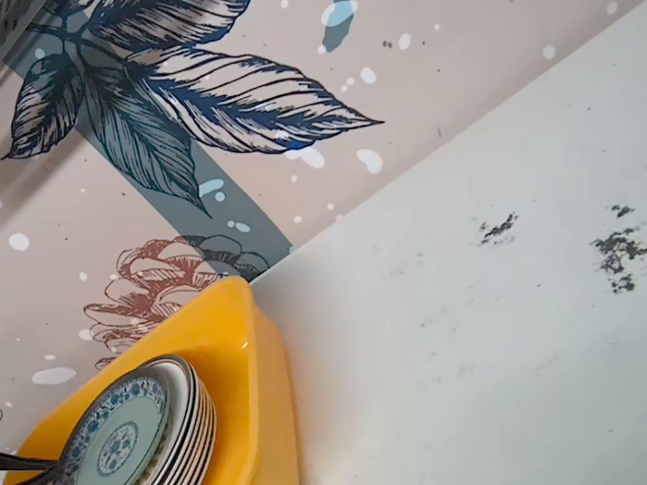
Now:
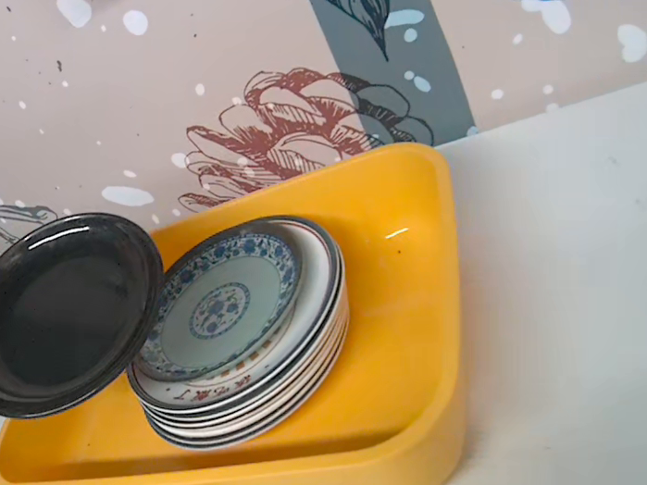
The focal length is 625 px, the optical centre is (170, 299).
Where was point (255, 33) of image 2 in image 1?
[110, 225]
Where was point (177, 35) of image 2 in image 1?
[53, 242]
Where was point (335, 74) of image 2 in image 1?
[178, 237]
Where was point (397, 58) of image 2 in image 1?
[217, 214]
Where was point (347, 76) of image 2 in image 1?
[187, 236]
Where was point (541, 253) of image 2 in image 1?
[340, 330]
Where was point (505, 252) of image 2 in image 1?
[318, 336]
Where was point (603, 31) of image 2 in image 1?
[348, 158]
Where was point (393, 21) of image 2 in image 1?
[204, 190]
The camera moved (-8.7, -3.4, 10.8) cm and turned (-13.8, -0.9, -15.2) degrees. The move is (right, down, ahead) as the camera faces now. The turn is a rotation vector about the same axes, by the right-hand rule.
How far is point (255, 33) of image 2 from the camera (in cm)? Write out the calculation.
In image 1: (110, 225)
Lens distortion: small, but non-square pixels can throw off triangulation
Depth: about 54.7 cm
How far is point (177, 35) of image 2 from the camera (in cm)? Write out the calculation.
In image 1: (53, 242)
Lens distortion: small, but non-square pixels can throw off triangulation
Depth: about 57.1 cm
